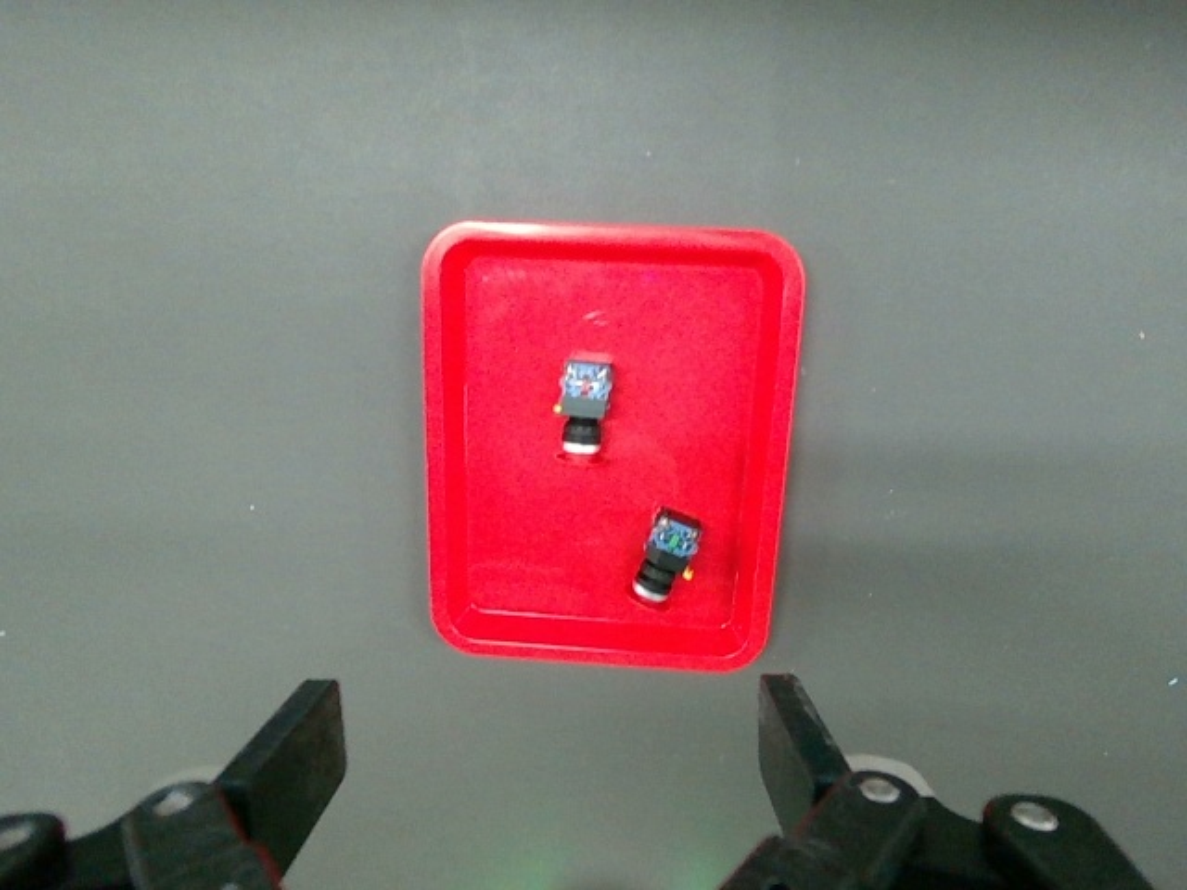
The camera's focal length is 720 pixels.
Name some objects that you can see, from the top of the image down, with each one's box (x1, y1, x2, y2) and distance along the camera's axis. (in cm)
1. red plastic tray: [423, 222, 805, 671]; 57.5 cm
2. small black electronic component: [555, 356, 614, 456]; 50.8 cm
3. small black electronic component: [632, 508, 703, 603]; 53.5 cm

